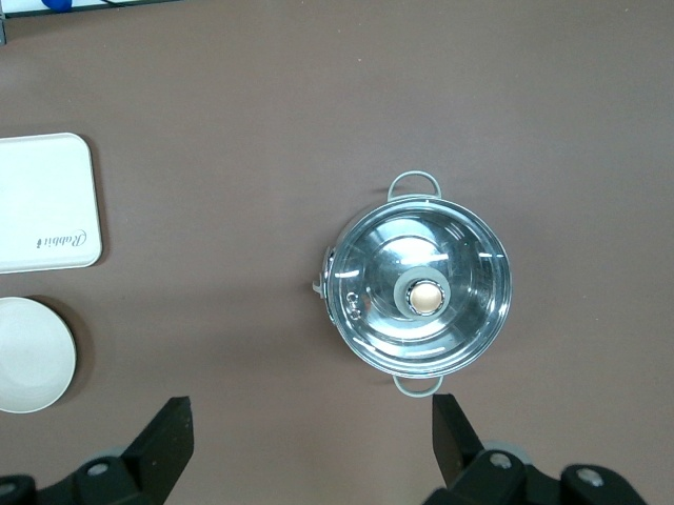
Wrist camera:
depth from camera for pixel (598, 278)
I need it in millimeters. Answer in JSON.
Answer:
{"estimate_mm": 656}
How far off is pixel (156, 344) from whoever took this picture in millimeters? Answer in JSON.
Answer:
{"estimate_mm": 689}
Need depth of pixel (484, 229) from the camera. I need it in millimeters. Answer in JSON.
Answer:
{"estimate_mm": 530}
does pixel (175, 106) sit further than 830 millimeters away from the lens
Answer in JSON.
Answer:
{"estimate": false}
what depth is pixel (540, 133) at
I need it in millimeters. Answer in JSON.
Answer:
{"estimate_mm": 638}
